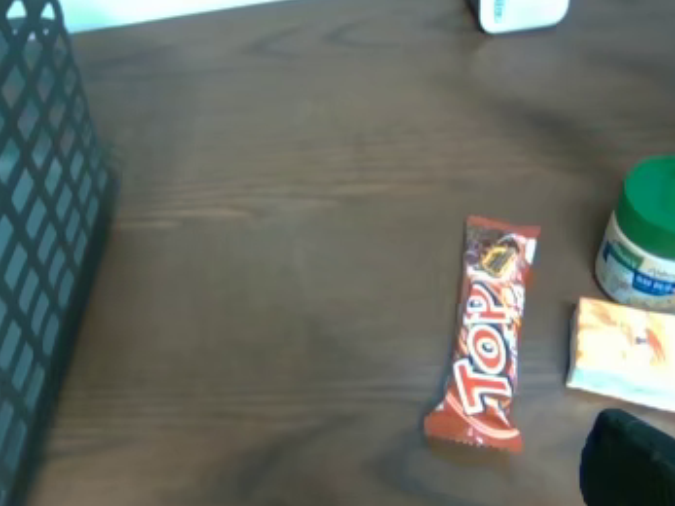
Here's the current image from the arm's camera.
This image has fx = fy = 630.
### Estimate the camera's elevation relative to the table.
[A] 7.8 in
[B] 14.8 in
B

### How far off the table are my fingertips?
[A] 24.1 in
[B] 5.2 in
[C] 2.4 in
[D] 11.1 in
D

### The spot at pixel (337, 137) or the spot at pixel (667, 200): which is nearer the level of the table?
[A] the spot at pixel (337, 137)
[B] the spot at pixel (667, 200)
A

